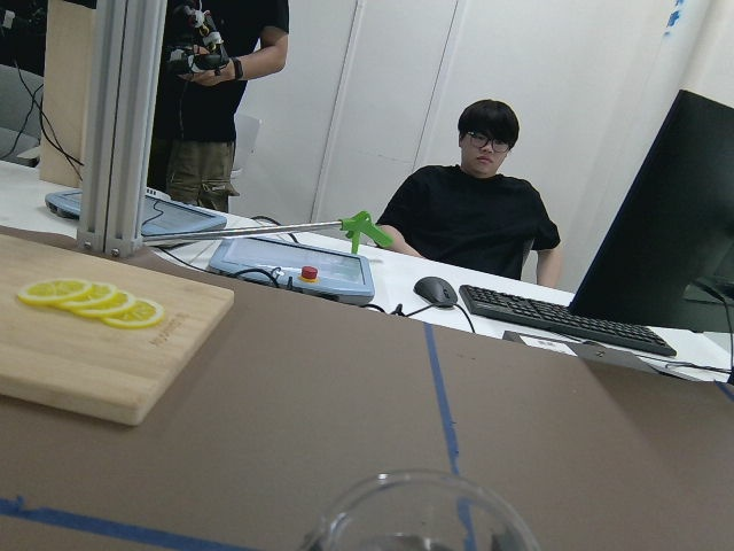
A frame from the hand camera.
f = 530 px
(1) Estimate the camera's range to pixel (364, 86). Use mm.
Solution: Around 2423mm.
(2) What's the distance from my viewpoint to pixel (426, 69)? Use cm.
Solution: Around 240.1cm.
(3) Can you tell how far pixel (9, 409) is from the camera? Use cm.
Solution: Around 35.7cm.
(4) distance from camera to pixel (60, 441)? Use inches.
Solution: Around 13.5in.
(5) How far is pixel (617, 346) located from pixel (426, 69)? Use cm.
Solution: Around 171.0cm.
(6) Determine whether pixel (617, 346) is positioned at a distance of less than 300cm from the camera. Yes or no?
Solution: Yes.
